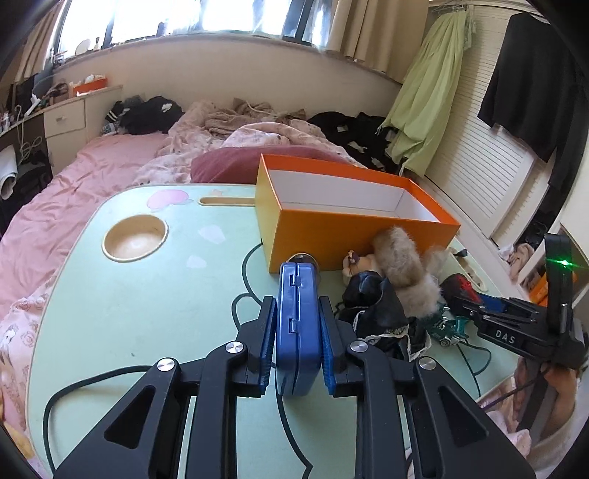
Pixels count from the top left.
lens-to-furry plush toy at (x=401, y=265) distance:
6.6 in
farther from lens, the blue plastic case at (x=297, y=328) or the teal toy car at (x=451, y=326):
the teal toy car
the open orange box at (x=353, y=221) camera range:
7.2 in
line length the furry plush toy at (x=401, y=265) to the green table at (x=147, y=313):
8.0 in
